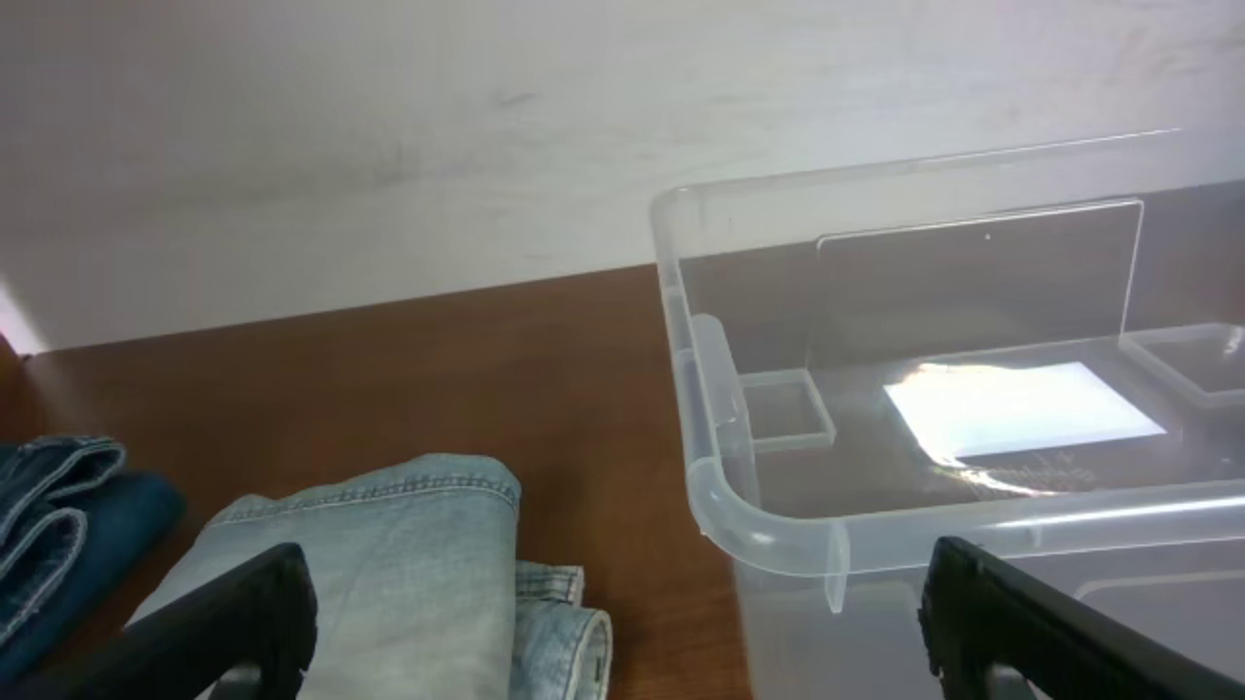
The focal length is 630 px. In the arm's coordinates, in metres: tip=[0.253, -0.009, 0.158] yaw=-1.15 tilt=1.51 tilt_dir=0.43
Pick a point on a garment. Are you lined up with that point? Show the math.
Garment: at (84, 518)
Where the gripper would land if lowered vertically: below the image
Gap right in the image ≈ -0.274 m
Gap up in the image ≈ 0.154 m
Image right, in the arm's axes = (cos(yaw), sin(yaw)) = (cos(-1.15), sin(-1.15)) = (0.408, -0.913)
Image up, in the arm's axes = (-sin(yaw), cos(yaw)) = (0.913, 0.408)
Move = gap right × image right + gap up × image up = -0.274 × (0.408, -0.913) + 0.154 × (0.913, 0.408) = (0.029, 0.313) m
New position = tip + move = (0.253, -0.009) + (0.029, 0.313) = (0.282, 0.304) m
Length of the move = √(0.029² + 0.313²) = 0.314 m
Lined up (within 0.02 m)? 0.314 ≥ 0.02, so no
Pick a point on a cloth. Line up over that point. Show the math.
Cloth: at (448, 623)
Where the gripper would land if lowered vertically: below the image
Gap right in the image ≈ -0.083 m
Gap up in the image ≈ 0.093 m
Image right, in the arm's axes = (cos(yaw), sin(yaw)) = (cos(-1.15), sin(-1.15)) = (0.408, -0.913)
Image up, in the arm's axes = (-sin(yaw), cos(yaw)) = (0.913, 0.408)
Move = gap right × image right + gap up × image up = -0.083 × (0.408, -0.913) + 0.093 × (0.913, 0.408) = (0.051, 0.114) m
New position = tip + move = (0.253, -0.009) + (0.051, 0.114) = (0.304, 0.105) m
Length of the move = √(0.051² + 0.114²) = 0.125 m
Already lined up (within 0.02 m)? 0.125 ≥ 0.02, so no
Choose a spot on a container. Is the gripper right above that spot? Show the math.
Container: at (958, 319)
Where the gripper would land if lowered vertically: below the image
Gap right in the image ≈ 0.196 m
Gap up in the image ≈ 0.287 m
Image right, in the arm's axes = (cos(yaw), sin(yaw)) = (cos(-1.15), sin(-1.15)) = (0.408, -0.913)
Image up, in the arm's axes = (-sin(yaw), cos(yaw)) = (0.913, 0.408)
Move = gap right × image right + gap up × image up = 0.196 × (0.408, -0.913) + 0.287 × (0.913, 0.408) = (0.342, -0.062) m
New position = tip + move = (0.253, -0.009) + (0.342, -0.062) = (0.595, -0.071) m
Length of the move = √(0.342² + (-0.062)²) = 0.348 m
Lined up (within 0.02 m)? 0.348 ≥ 0.02, so no
